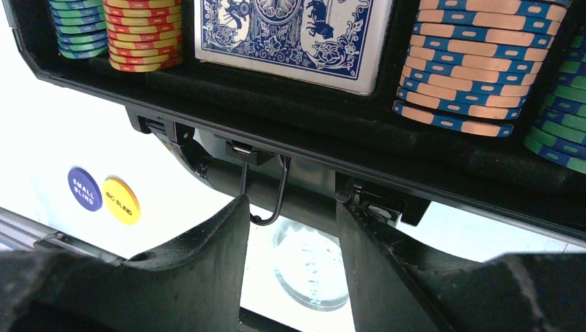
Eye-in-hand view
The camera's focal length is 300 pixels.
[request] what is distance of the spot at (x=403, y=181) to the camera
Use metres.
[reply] Approx. 0.097 metres
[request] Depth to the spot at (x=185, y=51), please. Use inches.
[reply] Approx. 5.8 inches
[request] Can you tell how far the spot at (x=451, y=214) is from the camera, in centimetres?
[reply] Approx. 14.2 centimetres
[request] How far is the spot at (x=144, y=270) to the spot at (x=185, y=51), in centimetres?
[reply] Approx. 12.9 centimetres
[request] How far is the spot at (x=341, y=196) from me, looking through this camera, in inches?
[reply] Approx. 4.7 inches
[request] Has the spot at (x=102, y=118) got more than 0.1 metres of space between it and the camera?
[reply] Yes
